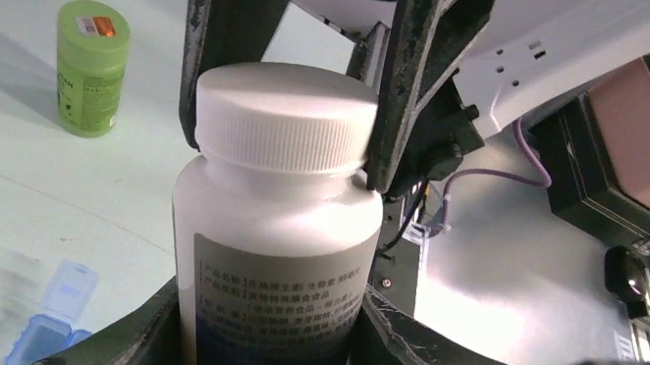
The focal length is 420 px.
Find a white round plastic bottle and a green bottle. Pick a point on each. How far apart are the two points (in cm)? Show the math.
White round plastic bottle: pixel (280, 210), depth ~ 8.5 cm
Green bottle: pixel (91, 28), depth ~ 29.8 cm
Gap in the image plane ~ 19.2 cm
Depth gap = 29.8 - 8.5 = 21.3 cm
Distance = sqrt(gap in the image plane**2 + depth gap**2) = sqrt(19.2**2 + 21.3**2) = 28.7 cm
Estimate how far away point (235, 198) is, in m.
0.086
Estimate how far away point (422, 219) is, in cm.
52.2
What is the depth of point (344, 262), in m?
0.090
